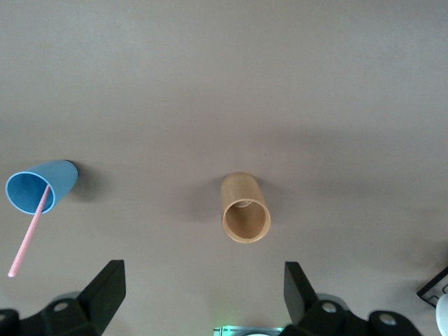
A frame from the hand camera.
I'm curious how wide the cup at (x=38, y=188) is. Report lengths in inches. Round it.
Best guess: 3 inches.
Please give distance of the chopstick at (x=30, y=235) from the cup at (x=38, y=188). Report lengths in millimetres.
99 millimetres
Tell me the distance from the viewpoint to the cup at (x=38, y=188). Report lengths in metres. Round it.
The camera is 0.50 metres from the cup at (x=38, y=188).
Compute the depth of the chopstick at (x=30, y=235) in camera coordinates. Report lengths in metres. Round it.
Somewhere near 0.43 metres.
